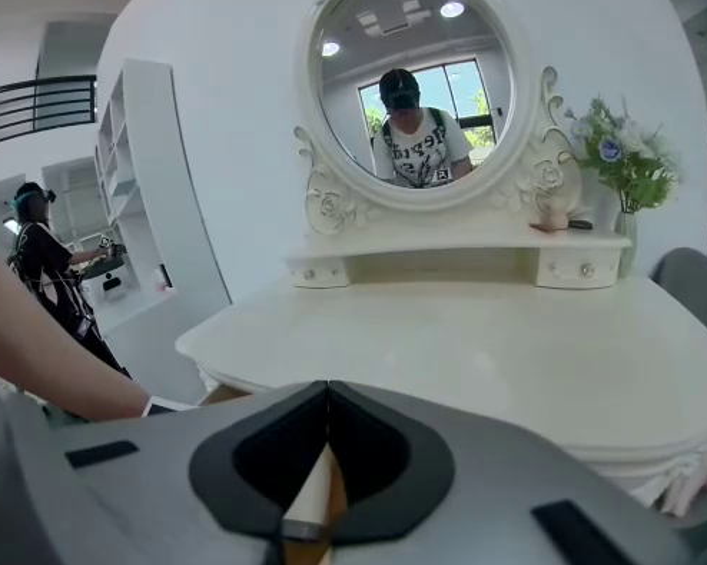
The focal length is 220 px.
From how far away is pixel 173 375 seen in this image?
0.81 m

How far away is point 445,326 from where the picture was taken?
0.33m

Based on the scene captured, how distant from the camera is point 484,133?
0.37 metres

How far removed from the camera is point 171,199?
694 mm

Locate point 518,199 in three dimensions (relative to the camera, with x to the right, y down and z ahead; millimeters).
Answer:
(343, -164, 376)

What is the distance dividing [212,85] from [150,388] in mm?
1351

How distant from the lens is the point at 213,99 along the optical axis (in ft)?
1.76

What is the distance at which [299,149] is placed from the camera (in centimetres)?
51.0

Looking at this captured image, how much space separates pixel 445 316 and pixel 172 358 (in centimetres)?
115.4

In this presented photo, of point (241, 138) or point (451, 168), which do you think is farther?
point (241, 138)

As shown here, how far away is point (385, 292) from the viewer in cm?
45.5

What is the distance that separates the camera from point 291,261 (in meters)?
0.54

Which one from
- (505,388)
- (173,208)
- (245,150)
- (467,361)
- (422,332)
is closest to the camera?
(505,388)

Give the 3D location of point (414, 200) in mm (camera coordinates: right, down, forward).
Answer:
(138, -180, 460)

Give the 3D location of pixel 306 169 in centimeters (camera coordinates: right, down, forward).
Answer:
(-12.0, -30.3, 52.4)

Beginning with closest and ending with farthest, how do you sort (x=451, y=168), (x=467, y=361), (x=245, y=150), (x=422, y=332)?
(x=467, y=361)
(x=422, y=332)
(x=451, y=168)
(x=245, y=150)

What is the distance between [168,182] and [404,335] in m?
1.05

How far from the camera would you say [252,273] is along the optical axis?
2.739 ft

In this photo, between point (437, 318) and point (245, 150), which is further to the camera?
point (245, 150)

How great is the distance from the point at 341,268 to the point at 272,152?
424 millimetres

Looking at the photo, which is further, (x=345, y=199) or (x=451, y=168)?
(x=345, y=199)

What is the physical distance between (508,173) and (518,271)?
0.21 m

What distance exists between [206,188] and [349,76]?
715 mm
